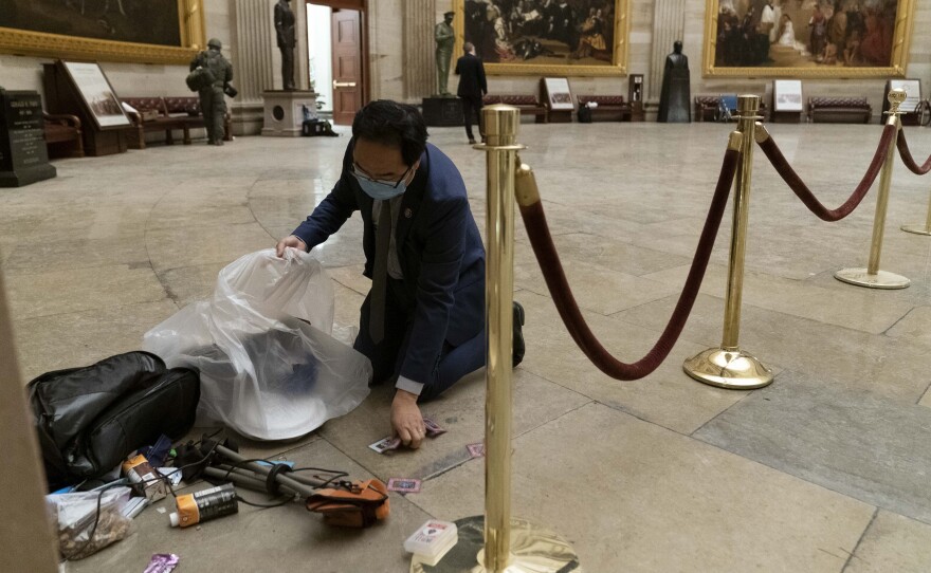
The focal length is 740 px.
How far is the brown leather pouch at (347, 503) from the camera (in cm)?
184.3
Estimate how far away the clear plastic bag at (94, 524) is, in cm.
176.8
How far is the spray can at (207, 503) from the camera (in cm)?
188.9
